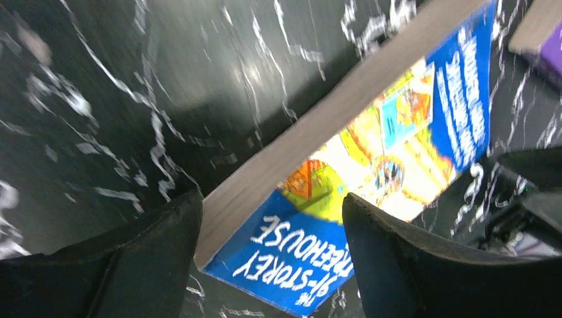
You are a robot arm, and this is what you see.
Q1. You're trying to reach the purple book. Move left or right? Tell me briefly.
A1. Easy: right.

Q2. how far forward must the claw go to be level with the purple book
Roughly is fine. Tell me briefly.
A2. Around 113 millimeters to go.

